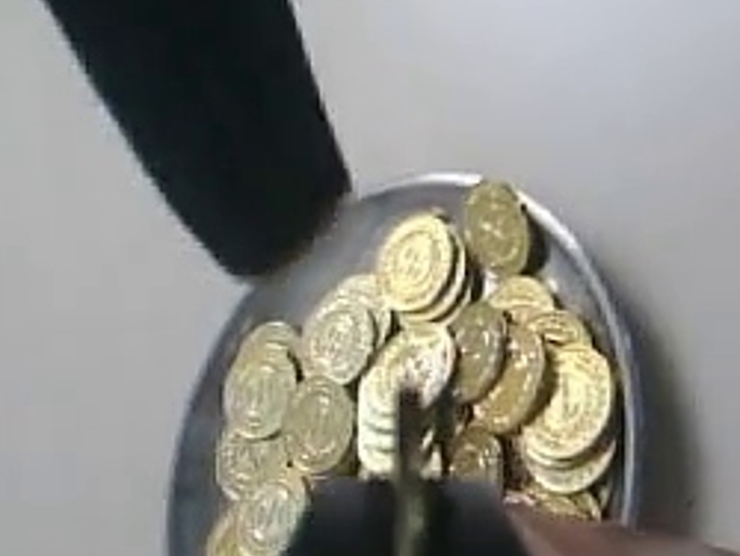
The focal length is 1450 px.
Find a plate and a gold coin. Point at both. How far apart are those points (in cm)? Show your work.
Plate: at (398, 202), depth ≈ 51.3 cm
Gold coin: at (498, 232), depth ≈ 47.4 cm
Gap across the image ≈ 3.4 cm
Depth gap = 51.3 − 47.4 = 3.9 cm
Total distance = √(gap across the image² + depth gap²) = √(3.4² + 3.9²) = 5.2 cm
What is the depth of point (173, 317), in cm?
59.8
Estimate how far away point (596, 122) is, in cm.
47.9
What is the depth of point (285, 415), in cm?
51.6
